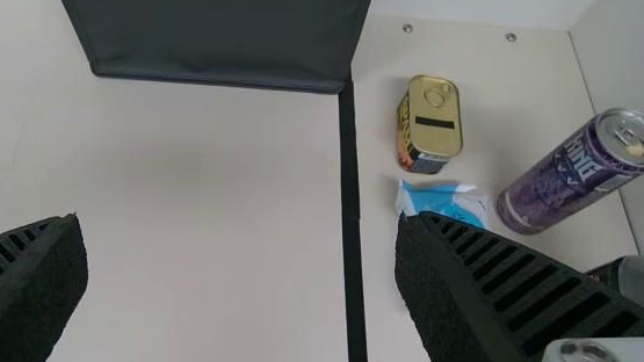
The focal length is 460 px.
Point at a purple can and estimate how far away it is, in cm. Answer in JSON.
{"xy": [601, 157], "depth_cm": 35.4}
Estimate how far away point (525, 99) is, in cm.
55.6
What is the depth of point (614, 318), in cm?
7.0
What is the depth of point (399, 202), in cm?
45.8
